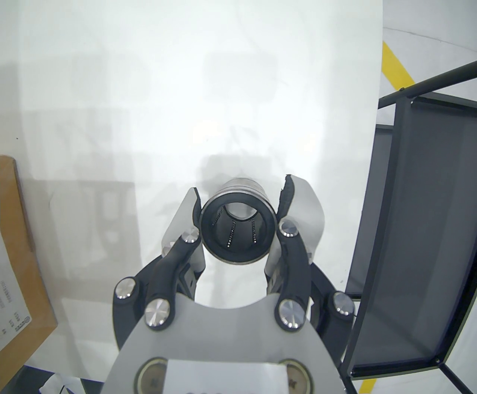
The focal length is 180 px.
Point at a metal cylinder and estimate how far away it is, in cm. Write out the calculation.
Position in the image: (249, 235)
Edges: (219, 188), (255, 260)
Span in the image = √((255 − 219)² + (260 − 188)²) = 80 px
Physical span ≈ 4.9 cm
Depth = focal length × physical span ÷ span in the image = 180 × 4.9 ÷ 80 = 11.0 cm
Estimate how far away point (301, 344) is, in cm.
5.2
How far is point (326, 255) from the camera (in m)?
0.204
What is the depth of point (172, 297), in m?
0.064
